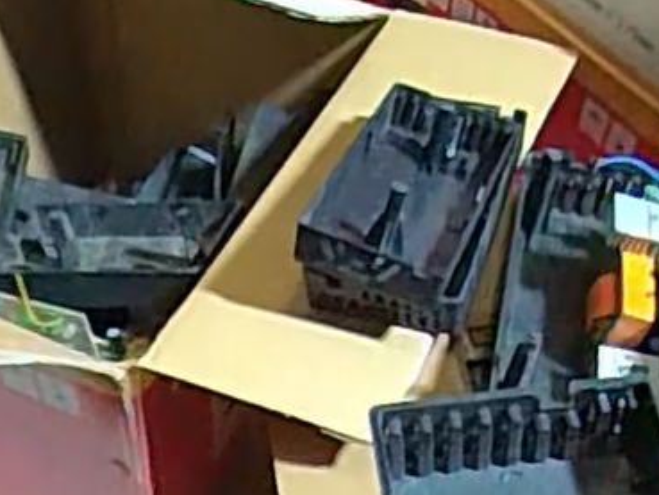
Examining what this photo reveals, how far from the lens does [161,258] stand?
81.0 centimetres

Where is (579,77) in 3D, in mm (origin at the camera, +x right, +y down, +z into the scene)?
(181, -123, 864)

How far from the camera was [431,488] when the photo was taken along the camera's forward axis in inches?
13.64

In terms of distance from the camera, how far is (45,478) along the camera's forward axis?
0.777 metres

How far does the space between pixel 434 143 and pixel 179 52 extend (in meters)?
0.297

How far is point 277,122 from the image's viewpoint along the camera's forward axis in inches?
35.87

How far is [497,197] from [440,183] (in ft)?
0.132

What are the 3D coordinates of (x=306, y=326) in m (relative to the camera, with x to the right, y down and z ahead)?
(-0.013, 0.044, 0.656)

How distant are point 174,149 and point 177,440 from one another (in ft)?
1.036

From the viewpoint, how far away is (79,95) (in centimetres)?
99.1

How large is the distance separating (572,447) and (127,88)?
0.703 meters

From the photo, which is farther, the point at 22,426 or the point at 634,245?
the point at 22,426

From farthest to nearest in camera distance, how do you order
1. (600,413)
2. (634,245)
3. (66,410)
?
(66,410) → (634,245) → (600,413)

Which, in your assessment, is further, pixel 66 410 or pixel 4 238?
pixel 4 238

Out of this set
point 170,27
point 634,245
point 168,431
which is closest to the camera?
point 634,245

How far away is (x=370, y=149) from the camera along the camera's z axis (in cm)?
69.2

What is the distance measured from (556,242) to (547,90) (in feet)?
0.463

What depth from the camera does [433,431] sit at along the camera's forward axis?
338mm

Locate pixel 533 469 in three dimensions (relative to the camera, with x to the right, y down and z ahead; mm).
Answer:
(60, 66, 349)

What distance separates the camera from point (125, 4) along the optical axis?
0.895 m

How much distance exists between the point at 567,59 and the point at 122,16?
1.101ft

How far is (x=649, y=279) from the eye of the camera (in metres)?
0.623

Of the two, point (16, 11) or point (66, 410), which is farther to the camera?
point (16, 11)
